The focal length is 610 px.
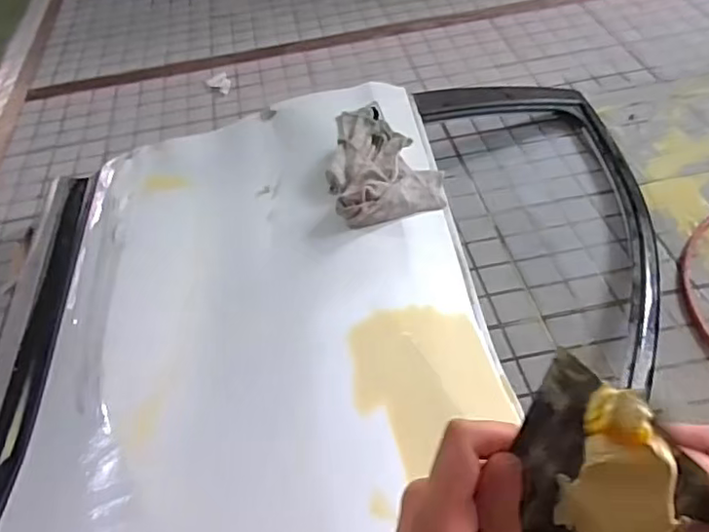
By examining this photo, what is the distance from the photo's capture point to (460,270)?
43.36 inches

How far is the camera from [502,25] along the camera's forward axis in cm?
220.9

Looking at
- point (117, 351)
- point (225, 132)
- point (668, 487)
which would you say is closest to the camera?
point (668, 487)

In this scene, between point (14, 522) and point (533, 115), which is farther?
point (533, 115)

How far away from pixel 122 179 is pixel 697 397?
1.283m

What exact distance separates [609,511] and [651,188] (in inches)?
53.62

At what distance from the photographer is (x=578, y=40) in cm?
209.8

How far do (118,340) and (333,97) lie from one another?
2.434 feet

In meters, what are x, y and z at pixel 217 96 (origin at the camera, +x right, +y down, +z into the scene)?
(-0.454, -0.561, 2.030)

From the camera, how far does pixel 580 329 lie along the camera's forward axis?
1.200 m

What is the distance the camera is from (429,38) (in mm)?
2143

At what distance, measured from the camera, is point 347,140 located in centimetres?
130.5

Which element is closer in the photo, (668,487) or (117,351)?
(668,487)

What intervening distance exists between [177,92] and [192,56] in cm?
31.9

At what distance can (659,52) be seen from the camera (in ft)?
6.451

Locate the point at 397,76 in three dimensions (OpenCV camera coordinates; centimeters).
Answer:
(13.3, -58.3, 188.2)

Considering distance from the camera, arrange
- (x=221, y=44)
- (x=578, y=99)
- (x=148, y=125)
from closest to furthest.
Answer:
(x=578, y=99) → (x=148, y=125) → (x=221, y=44)

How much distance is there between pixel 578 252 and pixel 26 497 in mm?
1125

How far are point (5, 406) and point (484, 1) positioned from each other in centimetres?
215.8

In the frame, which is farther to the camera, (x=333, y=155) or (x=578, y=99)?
(x=578, y=99)

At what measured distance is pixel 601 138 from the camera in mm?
1610

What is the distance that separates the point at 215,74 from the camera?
7.050ft

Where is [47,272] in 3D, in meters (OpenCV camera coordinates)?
(-0.654, 0.013, 1.302)
